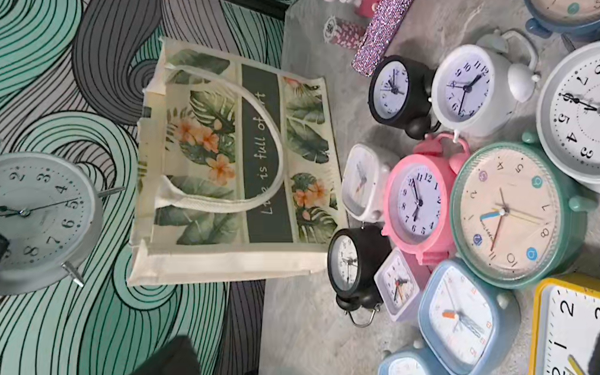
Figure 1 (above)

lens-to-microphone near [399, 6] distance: 51.3 cm
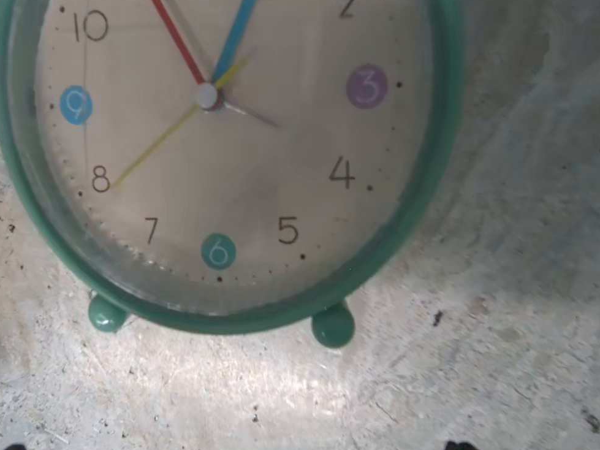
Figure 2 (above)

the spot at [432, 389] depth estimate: 16.1 cm
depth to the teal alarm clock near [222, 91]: 12.2 cm
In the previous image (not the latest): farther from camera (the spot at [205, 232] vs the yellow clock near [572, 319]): The spot at [205, 232]
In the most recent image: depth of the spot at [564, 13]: 14.2 cm
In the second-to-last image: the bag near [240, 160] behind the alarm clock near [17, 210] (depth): 18.6 cm
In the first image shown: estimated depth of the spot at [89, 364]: 78.9 cm
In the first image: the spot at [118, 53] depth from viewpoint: 80.8 cm
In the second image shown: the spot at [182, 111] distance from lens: 12.3 cm
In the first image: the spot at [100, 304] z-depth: 79.6 cm
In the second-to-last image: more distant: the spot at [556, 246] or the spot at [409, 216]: The spot at [409, 216]
